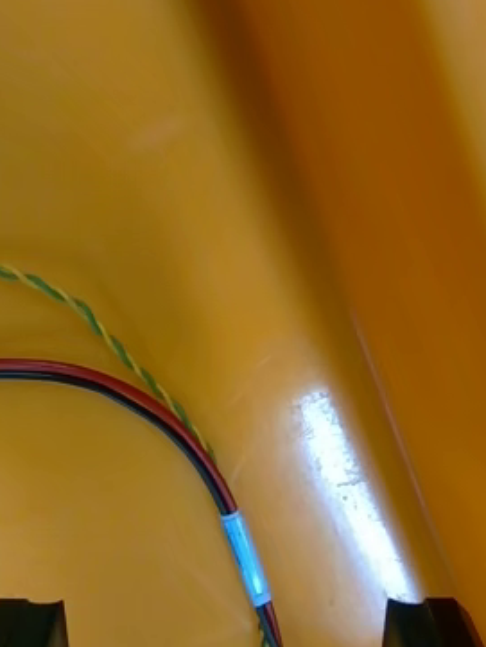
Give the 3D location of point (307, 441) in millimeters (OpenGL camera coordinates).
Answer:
(14, -25, -155)

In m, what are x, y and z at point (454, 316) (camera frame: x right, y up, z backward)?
(0.031, 0.001, -0.103)

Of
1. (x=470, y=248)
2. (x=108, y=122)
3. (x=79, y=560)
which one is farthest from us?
(x=79, y=560)

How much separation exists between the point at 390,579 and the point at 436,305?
3.38 inches

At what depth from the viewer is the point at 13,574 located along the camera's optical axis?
0.151 m

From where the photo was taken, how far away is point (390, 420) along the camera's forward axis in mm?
156

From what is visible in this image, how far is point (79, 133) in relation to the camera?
0.427 ft

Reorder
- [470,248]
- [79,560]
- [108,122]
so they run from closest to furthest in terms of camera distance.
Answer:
[470,248] < [108,122] < [79,560]

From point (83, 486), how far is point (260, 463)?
3.7 centimetres

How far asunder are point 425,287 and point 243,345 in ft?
0.157

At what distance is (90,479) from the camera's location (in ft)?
0.486

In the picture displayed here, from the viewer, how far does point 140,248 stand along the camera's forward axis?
0.452 ft

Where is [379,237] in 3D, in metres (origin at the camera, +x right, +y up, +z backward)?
(0.023, 0.014, -0.118)

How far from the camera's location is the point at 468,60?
0.076 meters

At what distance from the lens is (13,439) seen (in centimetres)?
14.3

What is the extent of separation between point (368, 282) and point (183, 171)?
4.1cm

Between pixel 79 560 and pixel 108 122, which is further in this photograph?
pixel 79 560

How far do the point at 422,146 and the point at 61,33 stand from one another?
2.88 inches

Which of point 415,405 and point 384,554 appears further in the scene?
point 384,554

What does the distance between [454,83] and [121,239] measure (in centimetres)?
7.6

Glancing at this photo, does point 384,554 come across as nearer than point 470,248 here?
No

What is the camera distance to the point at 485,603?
0.498 ft

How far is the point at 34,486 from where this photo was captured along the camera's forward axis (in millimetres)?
146
